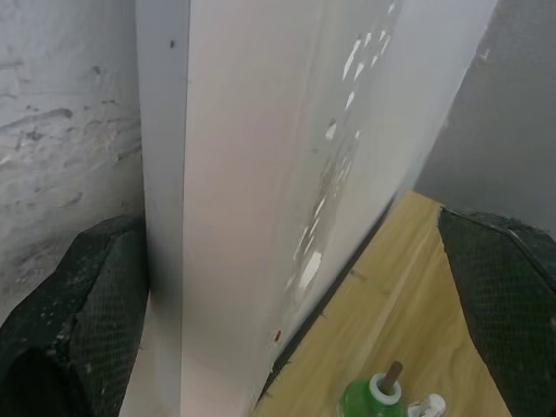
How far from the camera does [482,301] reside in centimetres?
8.5

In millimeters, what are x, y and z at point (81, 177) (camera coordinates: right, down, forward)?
(-41, -6, 87)

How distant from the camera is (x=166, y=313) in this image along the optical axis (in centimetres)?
9.9

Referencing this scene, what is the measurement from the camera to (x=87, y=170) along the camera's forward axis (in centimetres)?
8.8

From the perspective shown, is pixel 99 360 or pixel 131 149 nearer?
pixel 99 360

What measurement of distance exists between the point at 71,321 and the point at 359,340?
362 millimetres

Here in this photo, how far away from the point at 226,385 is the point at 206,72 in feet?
0.26

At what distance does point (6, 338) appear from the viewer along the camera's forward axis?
0.194ft

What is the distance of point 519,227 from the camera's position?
8.0cm

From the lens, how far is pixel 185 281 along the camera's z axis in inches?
3.52

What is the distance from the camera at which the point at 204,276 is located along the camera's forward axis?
0.285 feet

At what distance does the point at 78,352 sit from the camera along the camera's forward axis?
6.1 centimetres

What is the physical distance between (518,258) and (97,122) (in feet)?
0.27

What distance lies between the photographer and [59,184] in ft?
0.27

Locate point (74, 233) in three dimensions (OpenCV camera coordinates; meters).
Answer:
(-0.045, 0.005, 0.093)

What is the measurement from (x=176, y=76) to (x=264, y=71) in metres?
0.01

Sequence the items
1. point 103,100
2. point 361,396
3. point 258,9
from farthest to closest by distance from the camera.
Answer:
point 361,396 → point 103,100 → point 258,9

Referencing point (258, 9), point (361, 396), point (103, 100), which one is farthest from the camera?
point (361, 396)

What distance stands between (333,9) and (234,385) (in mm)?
89

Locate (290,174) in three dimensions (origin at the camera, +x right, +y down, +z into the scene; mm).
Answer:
(2, -5, 69)

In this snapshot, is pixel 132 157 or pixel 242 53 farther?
pixel 132 157

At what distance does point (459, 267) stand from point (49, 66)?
0.293ft

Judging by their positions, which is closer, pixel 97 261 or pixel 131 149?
pixel 97 261
